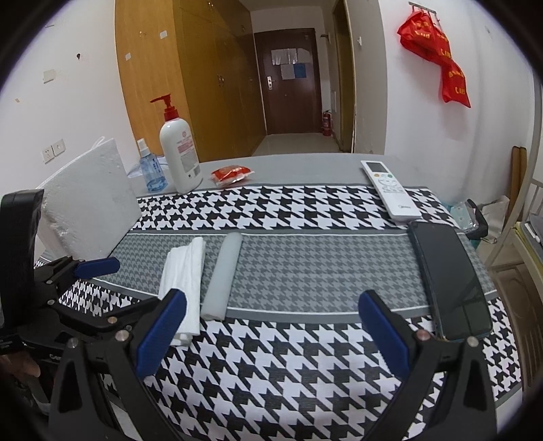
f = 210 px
Q: Depth reading at the surface at (391, 218)? No need to be exact.
A: 25 centimetres
Q: Camera-wise, the surface at (319, 305) or the surface at (226, 71), which is closer?
A: The surface at (319, 305)
Q: By how much does the camera's distance to the surface at (95, 203) exceed its distance to the surface at (377, 315)? No need to be exact.
A: 15 centimetres
Q: what depth is the surface at (322, 208) at
No need to be exact.
A: 29 centimetres
Q: Camera distance of the surface at (333, 311)? No need to be exact.
A: 17 centimetres
Q: Estimate the distance that separates the surface at (391, 218) and the surface at (319, 305). No need to be exact.
A: 17 centimetres
